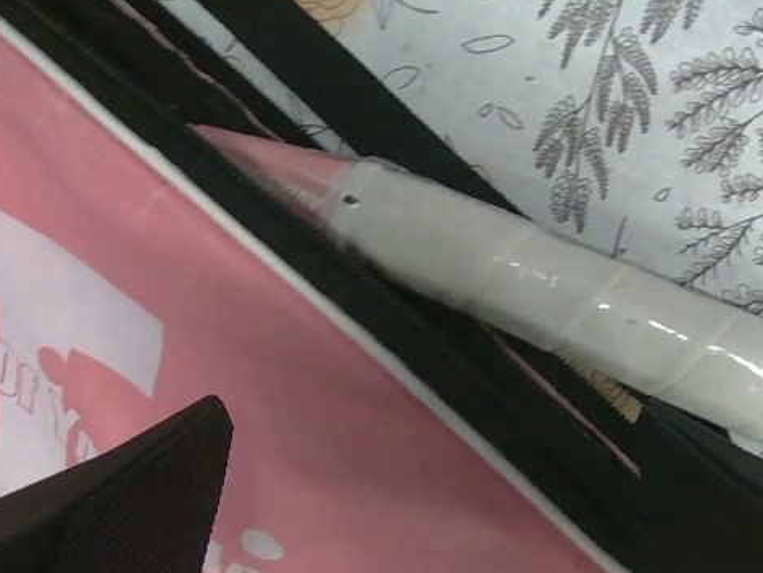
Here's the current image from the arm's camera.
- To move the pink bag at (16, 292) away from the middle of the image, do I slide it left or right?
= left
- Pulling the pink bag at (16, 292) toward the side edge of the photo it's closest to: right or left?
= left
